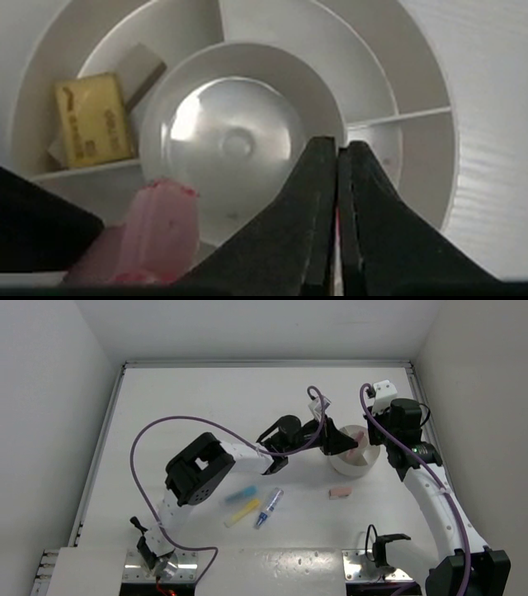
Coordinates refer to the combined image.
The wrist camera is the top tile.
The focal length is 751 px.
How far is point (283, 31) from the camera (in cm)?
26.1
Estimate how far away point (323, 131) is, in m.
0.231
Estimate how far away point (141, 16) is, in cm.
27.2
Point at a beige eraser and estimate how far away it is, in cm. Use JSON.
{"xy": [88, 120], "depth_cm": 26.1}
